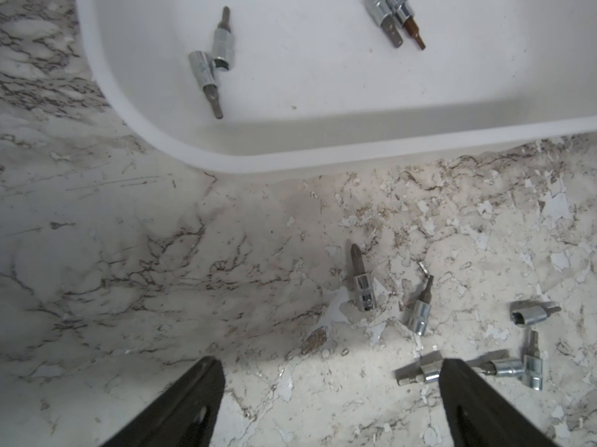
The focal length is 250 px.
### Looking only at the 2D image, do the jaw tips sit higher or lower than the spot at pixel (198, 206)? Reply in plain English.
In the 2D image, the jaw tips appear lower than the spot at pixel (198, 206).

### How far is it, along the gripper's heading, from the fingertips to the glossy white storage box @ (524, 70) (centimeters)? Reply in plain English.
In the pointing direction, the distance still to close between the jaws and the glossy white storage box is 14 centimeters.

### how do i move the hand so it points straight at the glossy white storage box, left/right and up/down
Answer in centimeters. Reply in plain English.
The lateral and vertical move bringing the gripper in line with the glossy white storage box is 14 centimeters right and 10 centimeters up.

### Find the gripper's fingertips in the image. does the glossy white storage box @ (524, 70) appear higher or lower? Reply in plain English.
In the image, the glossy white storage box @ (524, 70) appears higher than the gripper's fingertips.

